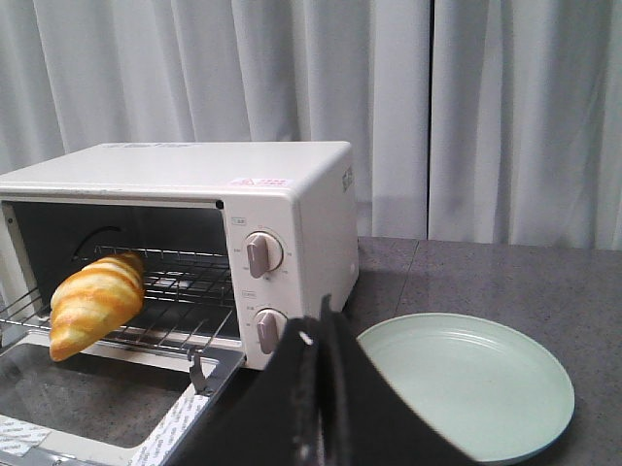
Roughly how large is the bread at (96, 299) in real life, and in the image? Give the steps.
True span ~ 10.3 cm
Endpoints: (50, 329), (143, 270)
Apparent span = sqrt((143 - 50)**2 + (329 - 270)**2) = 110 px
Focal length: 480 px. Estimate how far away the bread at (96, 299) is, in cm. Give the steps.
Distance = focal length * true span / apparent span = 480 * 10.3 / 110 = 44.9 cm
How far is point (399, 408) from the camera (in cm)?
7.4
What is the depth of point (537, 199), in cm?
70.0
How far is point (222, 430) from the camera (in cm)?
7.0
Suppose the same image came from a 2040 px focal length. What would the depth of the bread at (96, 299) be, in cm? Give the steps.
Distance = focal length * true span / apparent span = 2040 * 10.3 / 110 = 191.0 cm
